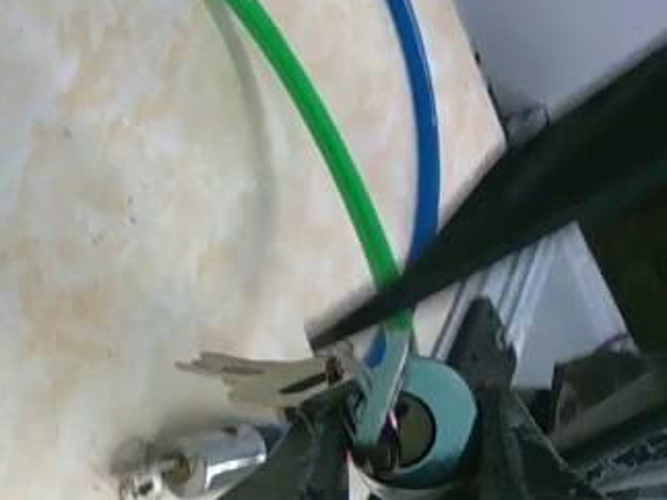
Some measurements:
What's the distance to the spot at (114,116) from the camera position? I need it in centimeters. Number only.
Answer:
36.4
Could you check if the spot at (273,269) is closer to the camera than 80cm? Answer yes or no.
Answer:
yes
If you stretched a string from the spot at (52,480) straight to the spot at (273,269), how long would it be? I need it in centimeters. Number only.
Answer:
15.2
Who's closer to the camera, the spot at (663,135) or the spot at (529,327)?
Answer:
spot at (663,135)
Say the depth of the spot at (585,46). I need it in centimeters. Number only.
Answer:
69.8
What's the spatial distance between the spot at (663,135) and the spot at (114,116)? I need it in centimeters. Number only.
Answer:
26.6
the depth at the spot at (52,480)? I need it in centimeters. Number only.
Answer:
32.5
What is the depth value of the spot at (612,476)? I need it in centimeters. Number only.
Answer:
14.5
